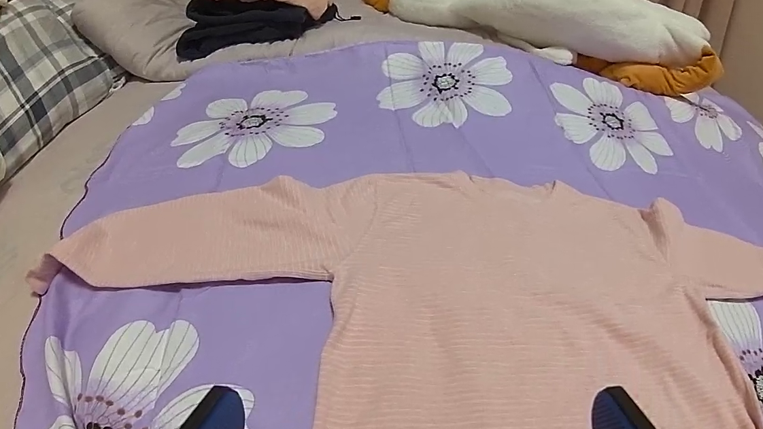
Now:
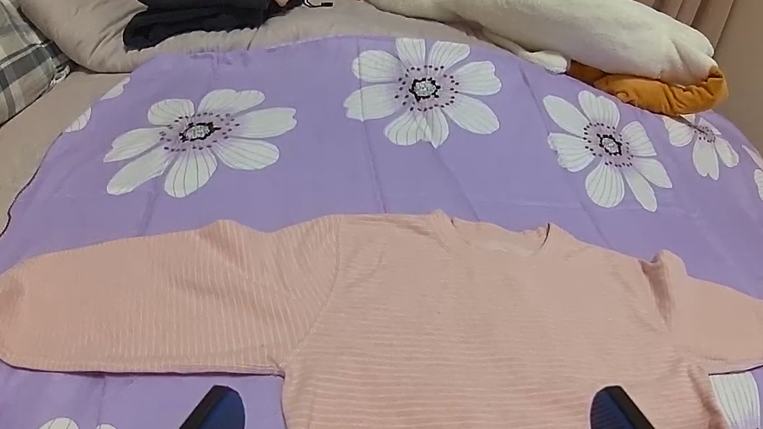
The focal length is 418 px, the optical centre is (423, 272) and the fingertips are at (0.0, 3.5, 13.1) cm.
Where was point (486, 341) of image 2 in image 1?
[501, 260]
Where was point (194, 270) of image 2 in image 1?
[259, 212]
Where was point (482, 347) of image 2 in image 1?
[498, 264]
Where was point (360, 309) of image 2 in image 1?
[395, 236]
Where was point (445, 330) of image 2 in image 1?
[465, 251]
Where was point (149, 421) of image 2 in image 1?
[219, 316]
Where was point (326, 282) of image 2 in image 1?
[367, 219]
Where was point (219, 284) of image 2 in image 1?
[280, 220]
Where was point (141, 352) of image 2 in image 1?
[215, 268]
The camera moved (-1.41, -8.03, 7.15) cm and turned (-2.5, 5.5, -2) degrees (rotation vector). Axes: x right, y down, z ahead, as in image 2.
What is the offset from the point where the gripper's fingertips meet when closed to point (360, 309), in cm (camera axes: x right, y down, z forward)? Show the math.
Match in image 1: (395, 236)
Lens distortion: small
Without the rotation = (395, 236) rotated by (2.5, -5.5, 2) degrees = (356, 215)
Parallax in y = 215 - 309 = -94 px
Pixels from centre = 215 - 272 = -57 px
Depth = (focal length * move down - pixels from centre * move ahead) / parallax = (418 * (-8.03) - (-57) * 7.15) / (-94) = (-3356.54 - (-407.55)) / (-94) = -2948.99 / (-94) = 31.4 cm
Right of the camera = (x - centre x) * depth / focal length = (360 - 423) * 31.4 / 418 = -4.7 cm
Down from the camera = (y - centre y) * depth / focal length = (309 - 272) * 31.4 / 418 = 2.8 cm
Offset = (right, down, depth) - fingertips = (-4.7, 2.8, 31.4) - (0.0, 3.5, 13.1) = (-4.7, -0.7, 18.3) cm
Between the fingers? no
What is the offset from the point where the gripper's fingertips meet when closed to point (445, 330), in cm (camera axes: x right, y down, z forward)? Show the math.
Match in image 1: (465, 251)
Lens distortion: small
Without the rotation = (465, 251) rotated by (2.5, -5.5, 2) degrees = (426, 234)
Parallax in y = 234 - 330 = -96 px
Pixels from centre = 234 - 272 = -38 px
Depth = (focal length * move down - pixels from centre * move ahead) / parallax = (418 * (-8.03) - (-38) * 7.15) / (-96) = (-3356.54 - (-271.7)) / (-96) = -3084.84 / (-96) = 32.1 cm
Right of the camera = (x - centre x) * depth / focal length = (445 - 423) * 32.1 / 418 = 1.7 cm
Down from the camera = (y - centre y) * depth / focal length = (330 - 272) * 32.1 / 418 = 4.5 cm
Offset = (right, down, depth) - fingertips = (1.7, 4.5, 32.1) - (0.0, 3.5, 13.1) = (1.7, 1.0, 19.0) cm
Between the fingers? no
